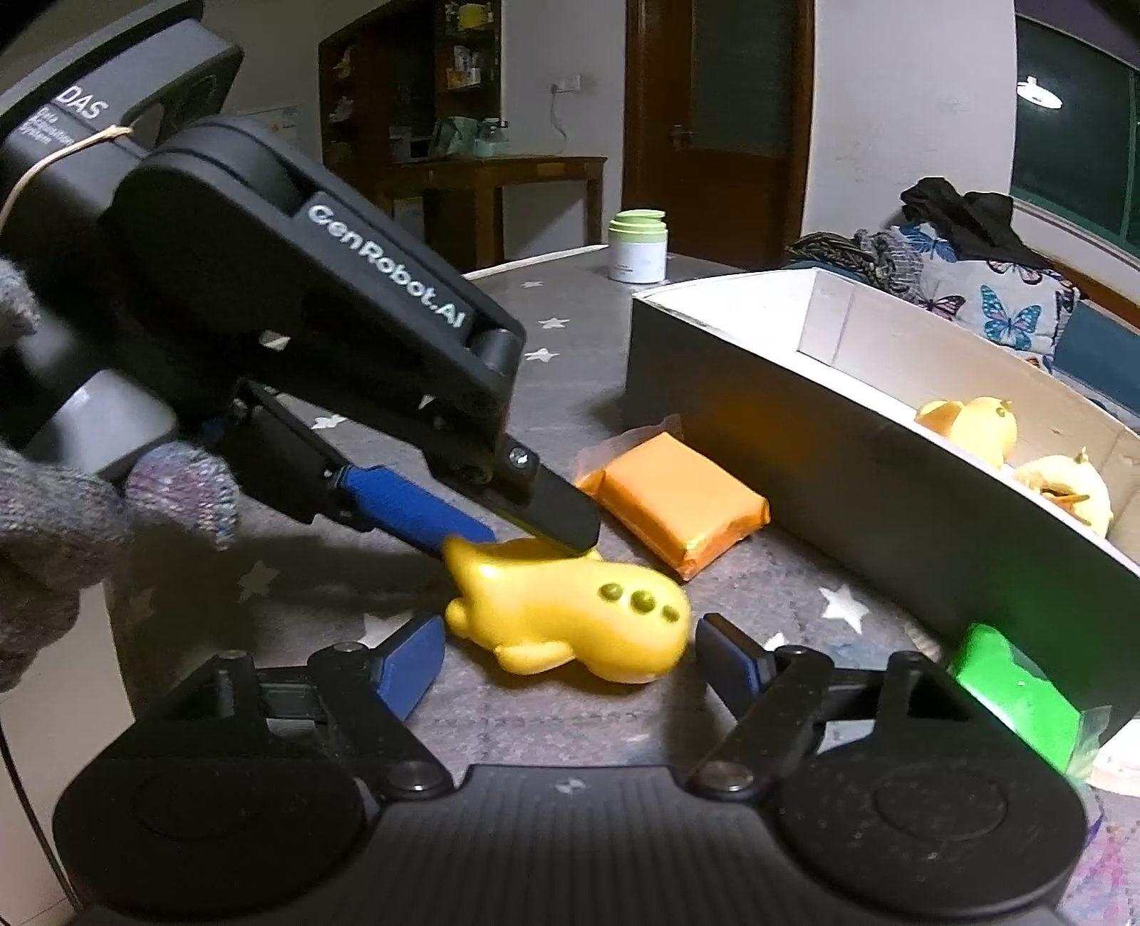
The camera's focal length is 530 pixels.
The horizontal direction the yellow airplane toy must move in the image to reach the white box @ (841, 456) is right.
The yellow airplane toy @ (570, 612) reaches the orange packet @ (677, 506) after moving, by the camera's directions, 39 millimetres right, 27 millimetres up and 52 millimetres forward.
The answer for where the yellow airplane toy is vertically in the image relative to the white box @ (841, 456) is down.
